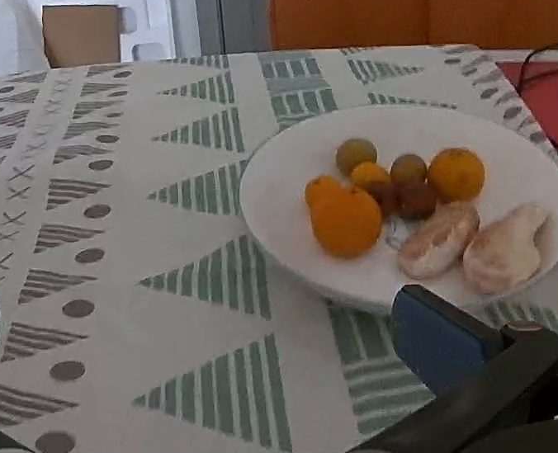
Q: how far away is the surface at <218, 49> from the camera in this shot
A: 181.5 centimetres
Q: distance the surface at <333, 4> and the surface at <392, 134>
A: 42.0 centimetres
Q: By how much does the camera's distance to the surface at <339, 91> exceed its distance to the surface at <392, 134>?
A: 10.9 centimetres
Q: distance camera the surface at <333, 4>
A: 77.8 centimetres
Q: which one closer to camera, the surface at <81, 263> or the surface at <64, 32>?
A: the surface at <81, 263>
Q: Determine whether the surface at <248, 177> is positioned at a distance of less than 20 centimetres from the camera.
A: no
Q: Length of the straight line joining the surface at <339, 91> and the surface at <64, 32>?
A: 142.9 centimetres
